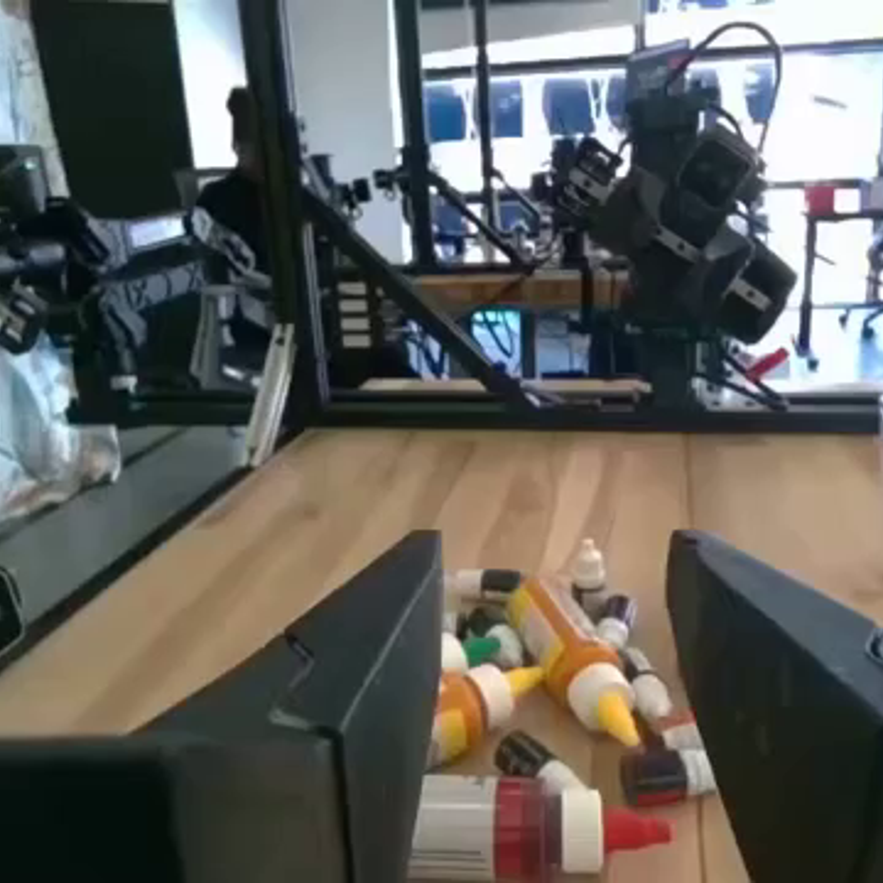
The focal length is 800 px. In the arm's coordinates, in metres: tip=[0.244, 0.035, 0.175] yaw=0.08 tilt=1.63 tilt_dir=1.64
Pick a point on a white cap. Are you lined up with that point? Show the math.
White cap: pixel (580, 800)
Going straight down, the gripper lands: below the image
Error right in the image: about 0.006 m
Error up in the image: about 0.137 m
Image right, in the arm's axes = (cos(yaw), sin(yaw)) = (cos(0.08), sin(0.08)) = (0.997, 0.080)
Image up, in the arm's axes = (-sin(yaw), cos(yaw)) = (-0.080, 0.997)
Move = error right * image right + error up * image up = 0.006 * (0.997, 0.080) + 0.137 * (-0.080, 0.997) = (-0.005, 0.137) m
New position = tip + move = (0.244, 0.035) + (-0.005, 0.137) = (0.239, 0.172) m
Distance to move = sqrt((-0.005)^2 + 0.137^2) = 0.137 m
Lined up (within 0.02 m)? 0.137 >= 0.02, so no
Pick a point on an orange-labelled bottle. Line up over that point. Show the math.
Orange-labelled bottle: pixel (584, 678)
Going straight down, the gripper lands: below the image
Error right in the image: about 0.015 m
Error up in the image: about 0.211 m
Image right, in the arm's axes = (cos(yaw), sin(yaw)) = (cos(0.08), sin(0.08)) = (0.997, 0.080)
Image up, in the arm's axes = (-sin(yaw), cos(yaw)) = (-0.080, 0.997)
Move = error right * image right + error up * image up = 0.015 * (0.997, 0.080) + 0.211 * (-0.080, 0.997) = (-0.002, 0.212) m
New position = tip + move = (0.244, 0.035) + (-0.002, 0.212) = (0.242, 0.247) m
Distance to move = sqrt((-0.002)^2 + 0.212^2) = 0.212 m
Already lined up (within 0.02 m)? 0.212 >= 0.02, so no
